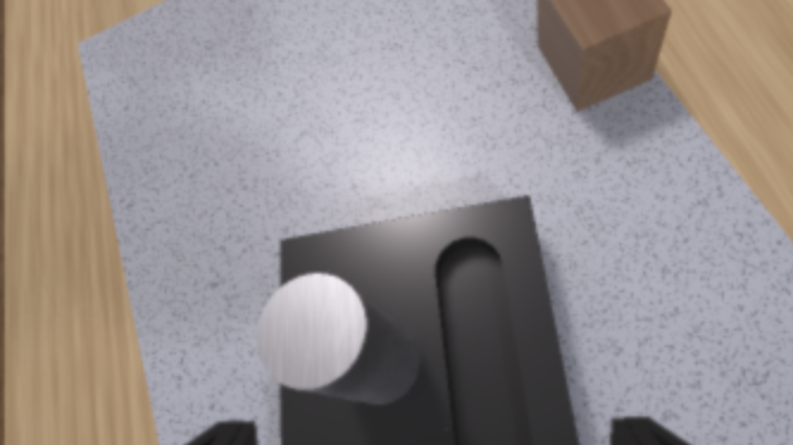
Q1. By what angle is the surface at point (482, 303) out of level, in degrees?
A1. about 0°

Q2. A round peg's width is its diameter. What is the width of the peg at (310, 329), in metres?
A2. about 0.031 meters

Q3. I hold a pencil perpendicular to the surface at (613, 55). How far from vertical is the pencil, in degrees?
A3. about 90°

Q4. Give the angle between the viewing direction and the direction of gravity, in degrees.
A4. about 26°

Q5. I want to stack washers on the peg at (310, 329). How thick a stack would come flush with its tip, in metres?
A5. about 0.068 meters

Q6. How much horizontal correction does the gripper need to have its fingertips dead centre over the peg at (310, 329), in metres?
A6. about 0.047 meters

